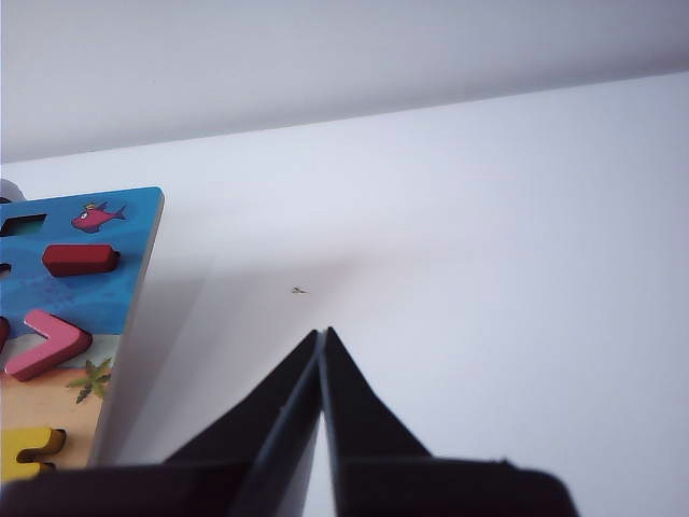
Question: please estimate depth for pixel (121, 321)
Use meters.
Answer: 0.232 metres

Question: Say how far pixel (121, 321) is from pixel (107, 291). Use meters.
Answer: 0.021 metres

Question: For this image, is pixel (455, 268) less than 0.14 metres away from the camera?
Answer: no

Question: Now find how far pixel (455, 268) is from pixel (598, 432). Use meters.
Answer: 0.121 metres

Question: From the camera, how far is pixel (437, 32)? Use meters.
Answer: 0.499 metres

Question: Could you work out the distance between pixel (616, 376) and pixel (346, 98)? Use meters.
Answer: 0.416 metres

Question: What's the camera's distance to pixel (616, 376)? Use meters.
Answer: 0.216 metres

